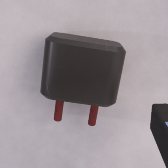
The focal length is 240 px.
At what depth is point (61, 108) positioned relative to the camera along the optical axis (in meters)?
0.129

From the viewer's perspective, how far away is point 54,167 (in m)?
0.157

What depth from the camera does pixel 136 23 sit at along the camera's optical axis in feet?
0.419

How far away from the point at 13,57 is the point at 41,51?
0.016 metres

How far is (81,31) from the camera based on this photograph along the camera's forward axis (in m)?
0.130

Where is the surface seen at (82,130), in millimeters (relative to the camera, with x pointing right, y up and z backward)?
(-1, -29, -148)

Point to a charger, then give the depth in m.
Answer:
(81, 71), 0.111 m

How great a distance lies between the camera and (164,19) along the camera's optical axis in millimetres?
127

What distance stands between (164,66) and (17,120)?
9.3 centimetres

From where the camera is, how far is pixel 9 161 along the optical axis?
15.6 cm

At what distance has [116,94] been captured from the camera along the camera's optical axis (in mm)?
118

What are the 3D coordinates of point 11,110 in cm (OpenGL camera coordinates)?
(-4.3, -1.6, -14.5)

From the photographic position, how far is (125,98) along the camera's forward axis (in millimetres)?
141

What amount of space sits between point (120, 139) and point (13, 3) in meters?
0.100
